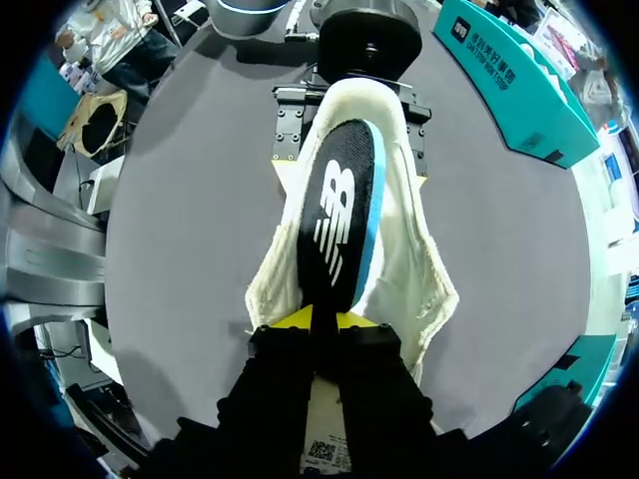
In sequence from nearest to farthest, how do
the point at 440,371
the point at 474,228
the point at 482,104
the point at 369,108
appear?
the point at 369,108
the point at 440,371
the point at 474,228
the point at 482,104

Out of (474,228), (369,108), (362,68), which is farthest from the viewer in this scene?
(474,228)

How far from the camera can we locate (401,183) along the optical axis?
4.54 inches

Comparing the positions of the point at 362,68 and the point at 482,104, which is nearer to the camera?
the point at 362,68

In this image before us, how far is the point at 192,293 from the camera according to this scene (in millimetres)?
178

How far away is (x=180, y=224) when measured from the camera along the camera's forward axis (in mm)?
194

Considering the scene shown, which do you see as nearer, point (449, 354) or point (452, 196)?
point (449, 354)

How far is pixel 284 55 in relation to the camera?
25.3 cm

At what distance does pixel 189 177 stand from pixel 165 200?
4.2cm

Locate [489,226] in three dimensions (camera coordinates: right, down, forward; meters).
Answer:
(0.194, -0.004, 0.192)

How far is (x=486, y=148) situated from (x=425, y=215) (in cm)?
16.2

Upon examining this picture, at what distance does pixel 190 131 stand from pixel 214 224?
0.484 feet

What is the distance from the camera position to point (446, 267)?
0.602 feet

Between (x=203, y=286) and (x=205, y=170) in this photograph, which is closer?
(x=203, y=286)

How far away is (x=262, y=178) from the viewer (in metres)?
0.204

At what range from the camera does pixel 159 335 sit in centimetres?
16.5

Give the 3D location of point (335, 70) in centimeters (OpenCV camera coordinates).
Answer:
(0.9, -12.5, 13.2)

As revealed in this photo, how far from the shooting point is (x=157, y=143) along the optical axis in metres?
0.220

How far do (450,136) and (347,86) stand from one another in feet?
0.659

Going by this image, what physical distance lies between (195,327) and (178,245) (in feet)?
0.291

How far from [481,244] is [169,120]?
457 millimetres

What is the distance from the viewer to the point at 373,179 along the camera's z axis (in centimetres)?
7.8

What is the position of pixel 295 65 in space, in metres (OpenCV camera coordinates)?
(-0.043, -0.246, 0.245)
